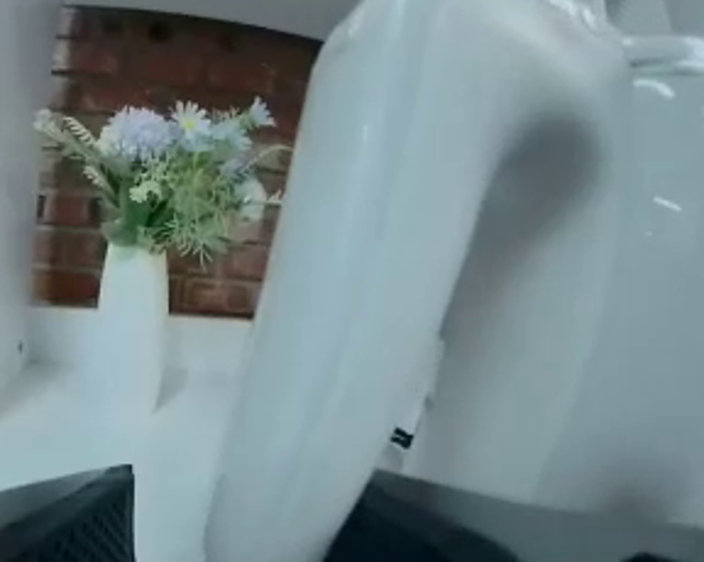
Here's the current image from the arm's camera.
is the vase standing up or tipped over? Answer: The vase is standing upright.
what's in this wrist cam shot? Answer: A large glossy white curved object fills the middle of the view, with a white vase of pale blue and white flowers in front of a brick wall at left and dark gripper parts along the bottom edge.
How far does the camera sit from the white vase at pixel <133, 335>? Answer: approx. 314 mm
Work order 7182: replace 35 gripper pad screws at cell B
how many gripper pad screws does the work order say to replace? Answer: It says to replace 35 gripper pad screws.
